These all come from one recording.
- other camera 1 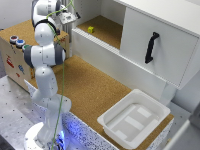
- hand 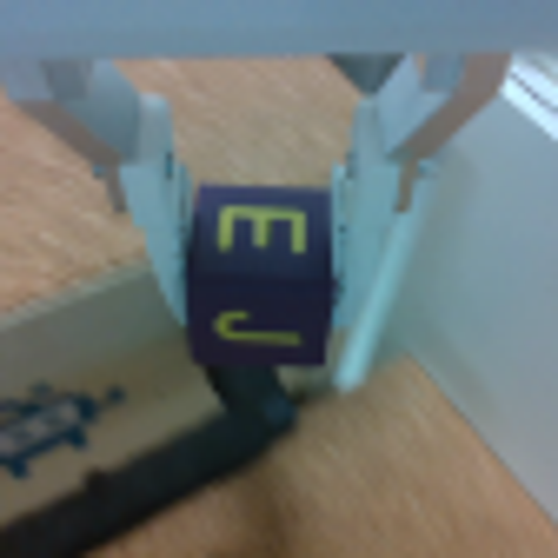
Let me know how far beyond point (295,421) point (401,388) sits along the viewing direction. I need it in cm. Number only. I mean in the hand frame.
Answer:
18.5
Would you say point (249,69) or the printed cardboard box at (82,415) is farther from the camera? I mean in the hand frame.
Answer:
point (249,69)
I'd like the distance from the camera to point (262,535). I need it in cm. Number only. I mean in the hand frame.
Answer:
46.5
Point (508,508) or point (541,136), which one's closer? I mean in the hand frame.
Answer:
point (541,136)
